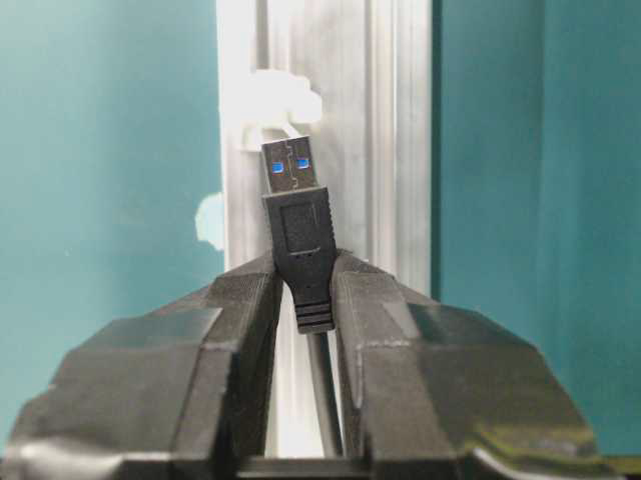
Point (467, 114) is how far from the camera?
Approximately 8.4 in
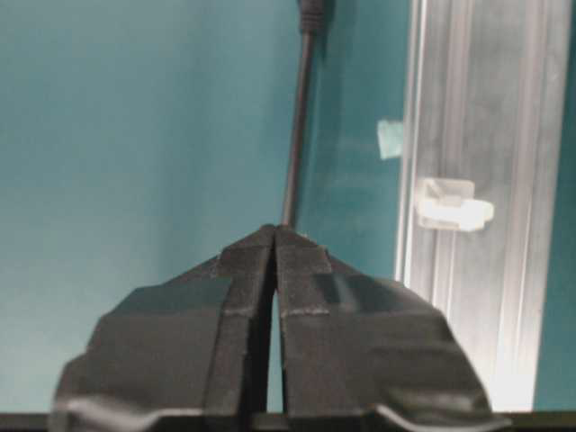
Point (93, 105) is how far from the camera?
Approximately 10.5 in
